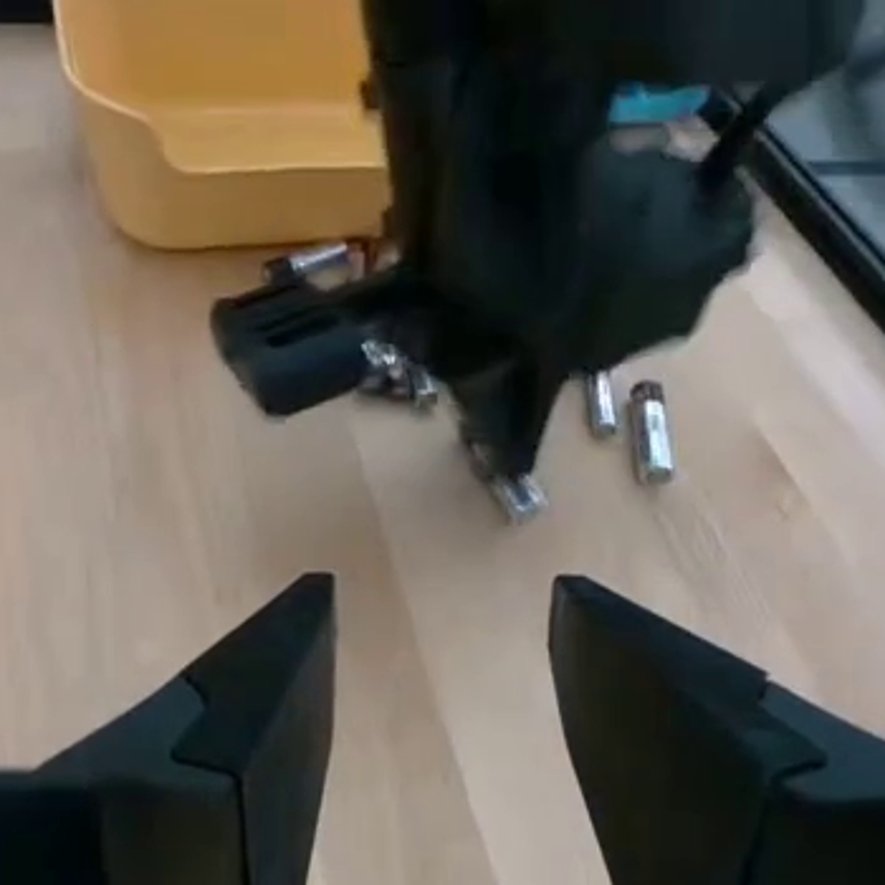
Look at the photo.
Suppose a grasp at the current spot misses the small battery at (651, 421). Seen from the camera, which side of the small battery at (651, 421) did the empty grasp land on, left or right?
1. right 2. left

2. left

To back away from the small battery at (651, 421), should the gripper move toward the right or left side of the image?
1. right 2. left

2. left

